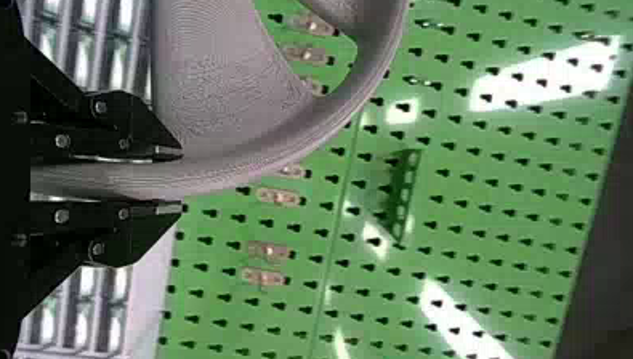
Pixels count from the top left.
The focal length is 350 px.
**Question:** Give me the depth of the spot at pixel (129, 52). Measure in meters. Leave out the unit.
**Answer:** 0.424

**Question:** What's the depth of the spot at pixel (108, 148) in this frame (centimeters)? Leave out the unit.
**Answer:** 11.2

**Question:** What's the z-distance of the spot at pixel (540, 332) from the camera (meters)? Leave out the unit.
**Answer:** 0.680

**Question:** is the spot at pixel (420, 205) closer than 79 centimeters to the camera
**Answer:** Yes

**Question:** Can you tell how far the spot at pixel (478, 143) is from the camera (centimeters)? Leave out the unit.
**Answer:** 62.8

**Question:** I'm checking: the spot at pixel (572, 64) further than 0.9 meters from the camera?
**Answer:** No

